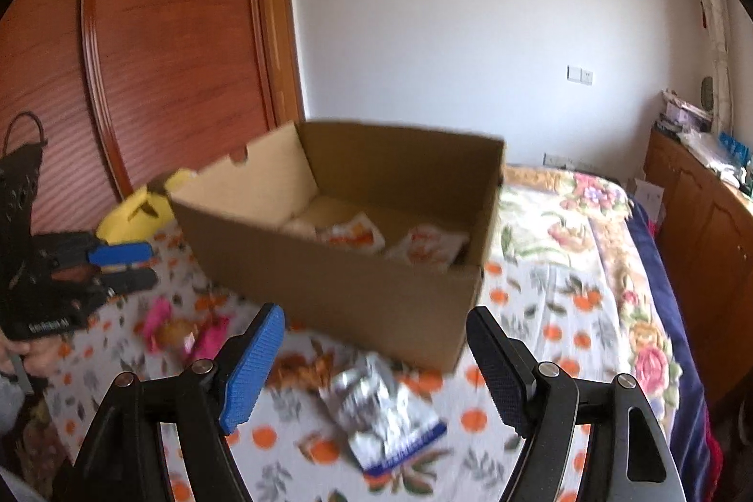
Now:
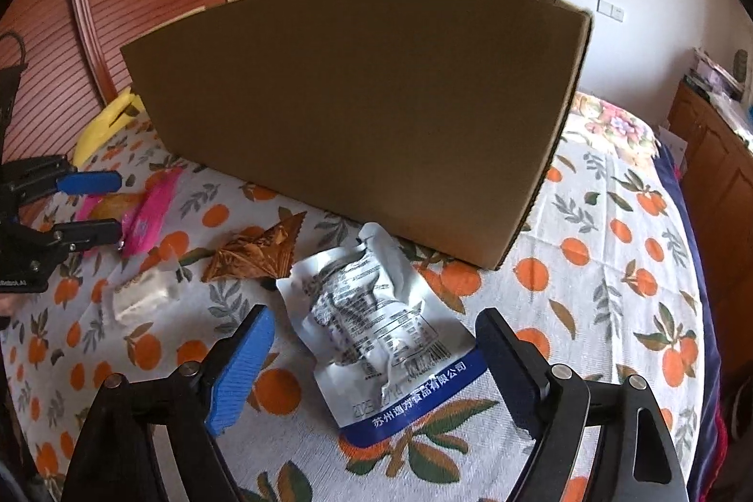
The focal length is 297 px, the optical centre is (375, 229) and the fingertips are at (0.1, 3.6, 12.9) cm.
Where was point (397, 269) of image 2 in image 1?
[390, 381]
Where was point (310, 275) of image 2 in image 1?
[340, 387]
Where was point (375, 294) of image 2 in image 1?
[378, 395]
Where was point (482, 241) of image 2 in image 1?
[442, 350]
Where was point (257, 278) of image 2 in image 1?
[305, 387]
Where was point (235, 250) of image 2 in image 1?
[290, 371]
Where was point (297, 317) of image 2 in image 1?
[334, 410]
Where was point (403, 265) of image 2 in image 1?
[394, 378]
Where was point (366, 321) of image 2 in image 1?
[373, 410]
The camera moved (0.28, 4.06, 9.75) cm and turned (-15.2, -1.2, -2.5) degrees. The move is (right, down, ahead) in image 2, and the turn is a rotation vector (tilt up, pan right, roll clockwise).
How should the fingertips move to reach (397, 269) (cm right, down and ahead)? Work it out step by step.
Same point in image 1: (390, 381)
Lens distortion: too large to triangulate
Estimated depth ~ 12.5 cm
Right of the camera = (x - centre x) * depth / focal length = (397 - 375) * 12.5 / 297 = 0.9 cm
Down from the camera = (y - centre y) * depth / focal length = (269 - 229) * 12.5 / 297 = 1.7 cm
Offset = (right, down, depth) - fingertips = (0.9, 1.7, 12.5) - (0.1, 3.6, 12.9) = (0.8, -1.9, -0.4) cm
Between the fingers? no
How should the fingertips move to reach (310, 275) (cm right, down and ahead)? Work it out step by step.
Same point in image 1: (340, 387)
Lens distortion: too large to triangulate
Estimated depth ~ 12.5 cm
Right of the camera = (x - centre x) * depth / focal length = (310 - 375) * 12.5 / 297 = -2.7 cm
Down from the camera = (y - centre y) * depth / focal length = (275 - 229) * 12.5 / 297 = 1.9 cm
Offset = (right, down, depth) - fingertips = (-2.7, 1.9, 12.5) - (0.1, 3.6, 12.9) = (-2.8, -1.7, -0.4) cm
Between the fingers? maybe
